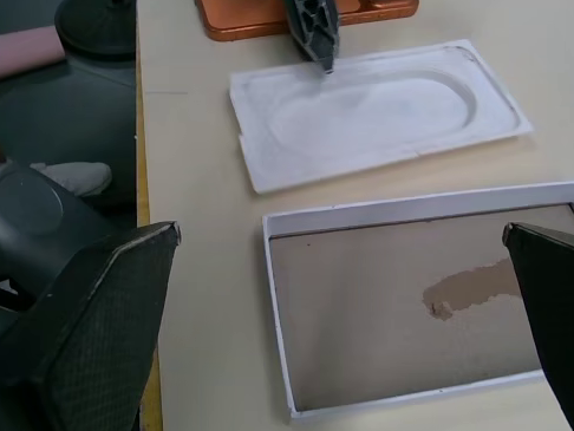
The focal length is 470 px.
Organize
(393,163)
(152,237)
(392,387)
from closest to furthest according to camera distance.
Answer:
(152,237), (392,387), (393,163)

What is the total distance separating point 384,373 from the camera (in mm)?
193

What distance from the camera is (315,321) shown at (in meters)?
0.209

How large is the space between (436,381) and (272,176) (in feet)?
0.446

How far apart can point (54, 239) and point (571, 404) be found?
0.378m

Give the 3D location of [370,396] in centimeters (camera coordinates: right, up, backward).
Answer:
(3.4, -7.4, -18.8)

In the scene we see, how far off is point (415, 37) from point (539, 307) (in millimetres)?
296

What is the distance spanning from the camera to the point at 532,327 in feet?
0.294

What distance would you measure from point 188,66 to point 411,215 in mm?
187

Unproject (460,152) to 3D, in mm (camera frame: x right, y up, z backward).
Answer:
(102, 37, -268)

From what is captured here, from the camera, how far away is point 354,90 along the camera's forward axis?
0.996 ft

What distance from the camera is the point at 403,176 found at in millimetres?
260

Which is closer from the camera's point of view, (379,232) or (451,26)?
(379,232)

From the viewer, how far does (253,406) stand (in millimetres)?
191

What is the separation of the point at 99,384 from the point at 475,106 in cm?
28.3

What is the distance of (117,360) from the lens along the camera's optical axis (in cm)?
7.0

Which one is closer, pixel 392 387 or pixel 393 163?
pixel 392 387

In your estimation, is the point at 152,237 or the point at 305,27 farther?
the point at 305,27

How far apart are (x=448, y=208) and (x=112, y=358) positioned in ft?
0.668

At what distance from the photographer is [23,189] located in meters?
0.363

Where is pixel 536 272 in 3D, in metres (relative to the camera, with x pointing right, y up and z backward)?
(0.048, -0.011, -0.087)

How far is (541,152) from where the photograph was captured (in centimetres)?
26.5

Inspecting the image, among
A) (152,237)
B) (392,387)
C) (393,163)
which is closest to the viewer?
(152,237)
